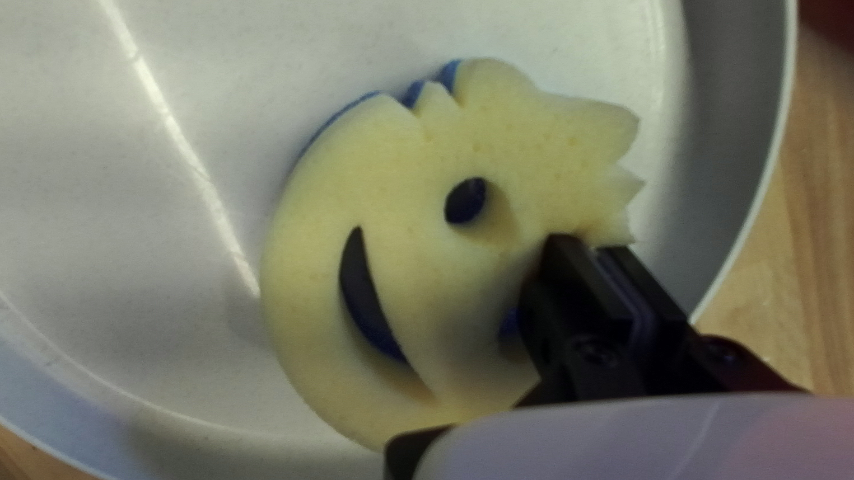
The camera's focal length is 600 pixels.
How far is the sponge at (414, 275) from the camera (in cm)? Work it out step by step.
Actual span ≈ 10.2 cm
Endpoints: (320, 416), (540, 90)
Span in pixels = √((540 − 320)² + (416 − 90)²) = 393 px
Distance from the camera = focal length × actual span ÷ span in pixels = 600 × 10.2 ÷ 393 = 15.6 cm
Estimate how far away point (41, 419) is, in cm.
18.9
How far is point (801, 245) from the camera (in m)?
0.197
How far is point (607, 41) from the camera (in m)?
0.166
